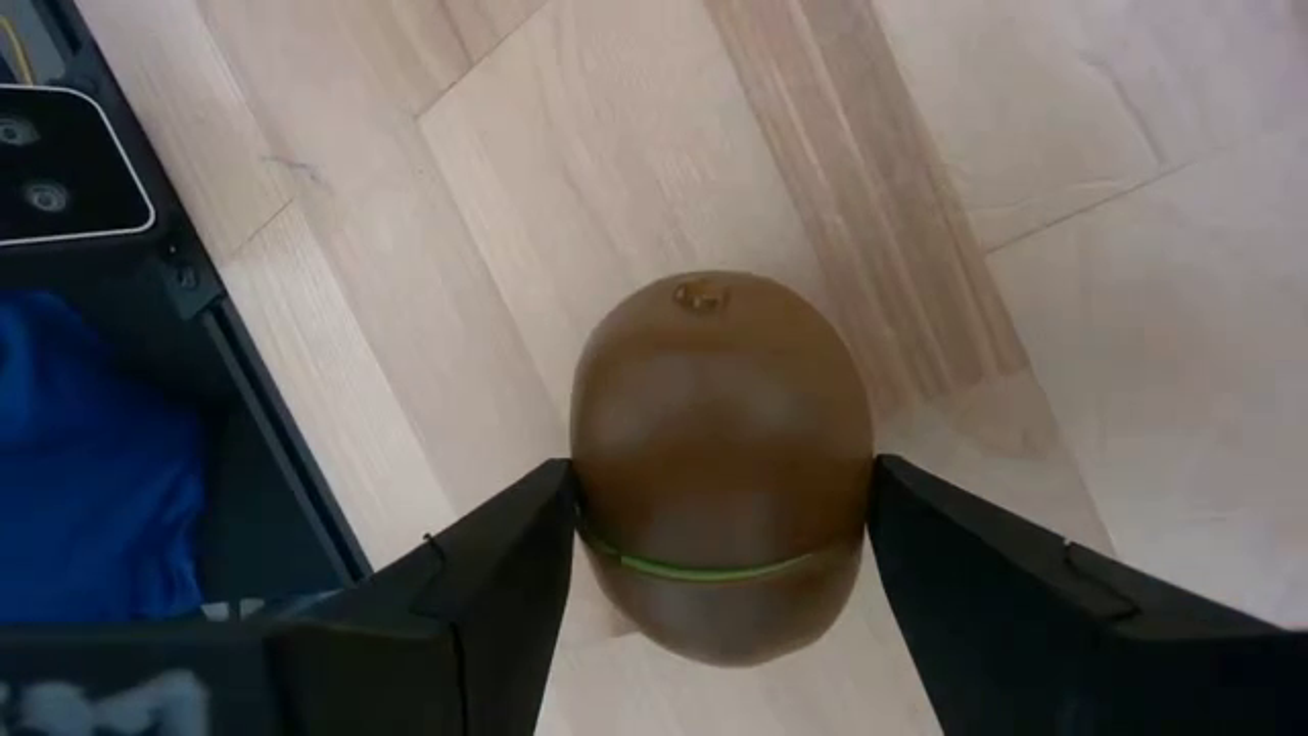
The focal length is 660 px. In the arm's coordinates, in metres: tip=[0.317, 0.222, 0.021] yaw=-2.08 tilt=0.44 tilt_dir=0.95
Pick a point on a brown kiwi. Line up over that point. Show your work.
Brown kiwi: at (720, 471)
Going straight down, the gripper lands at: (721, 484)
Gap right in the image ≈ 0.004 m
Gap up in the image ≈ 0.008 m
Image right, in the arm's axes = (cos(yaw), sin(yaw)) = (cos(-2.08), sin(-2.08)) = (-0.487, -0.873)
Image up, in the arm's axes = (-sin(yaw), cos(yaw)) = (0.873, -0.487)
Move = gap right * image right + gap up * image up = 0.004 * (-0.487, -0.873) + 0.008 * (0.873, -0.487) = (0.005, -0.007) m
Target = tip + move = (0.317, 0.222) + (0.005, -0.007) = (0.322, 0.215) m
Length of the move = sqrt(0.005^2 + (-0.007)^2) = 0.009 m
Lined up before the move (within 0.02 m)? 0.009 < 0.02, so yes
